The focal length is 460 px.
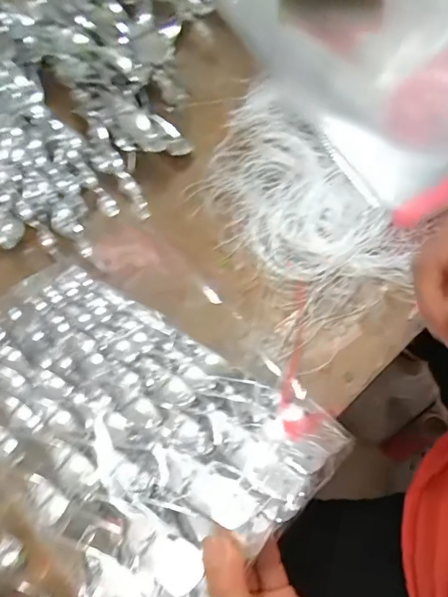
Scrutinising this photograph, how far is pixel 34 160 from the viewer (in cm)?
47.1

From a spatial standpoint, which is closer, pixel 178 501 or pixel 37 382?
pixel 178 501

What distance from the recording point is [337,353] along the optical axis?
364mm

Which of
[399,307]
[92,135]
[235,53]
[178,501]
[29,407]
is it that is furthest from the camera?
[235,53]

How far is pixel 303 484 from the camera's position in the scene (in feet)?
0.893

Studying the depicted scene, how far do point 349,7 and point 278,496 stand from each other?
55.1cm

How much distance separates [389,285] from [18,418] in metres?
0.300

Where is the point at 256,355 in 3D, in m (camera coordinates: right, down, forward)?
(0.029, 0.048, 0.376)

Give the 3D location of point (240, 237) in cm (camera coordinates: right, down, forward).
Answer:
(1.8, -5.5, 43.4)

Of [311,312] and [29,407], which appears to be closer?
[29,407]

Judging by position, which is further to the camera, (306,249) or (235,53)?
(235,53)

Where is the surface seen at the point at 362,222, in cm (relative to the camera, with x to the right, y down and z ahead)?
(12.9, -6.8, 41.0)

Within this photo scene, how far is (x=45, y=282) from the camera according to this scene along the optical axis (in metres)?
0.422

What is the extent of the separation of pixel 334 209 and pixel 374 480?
2.556 feet

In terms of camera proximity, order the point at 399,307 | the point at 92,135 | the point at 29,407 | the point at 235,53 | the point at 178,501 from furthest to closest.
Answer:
1. the point at 235,53
2. the point at 92,135
3. the point at 399,307
4. the point at 29,407
5. the point at 178,501

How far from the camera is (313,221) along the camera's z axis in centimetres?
42.2

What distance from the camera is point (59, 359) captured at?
370 millimetres

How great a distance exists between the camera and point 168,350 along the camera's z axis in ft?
1.191

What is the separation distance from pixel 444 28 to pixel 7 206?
0.536 metres

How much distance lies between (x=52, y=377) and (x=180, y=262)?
14.6 centimetres

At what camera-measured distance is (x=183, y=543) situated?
0.258 metres

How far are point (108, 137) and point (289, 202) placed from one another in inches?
7.53

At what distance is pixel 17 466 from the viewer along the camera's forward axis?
0.312 metres
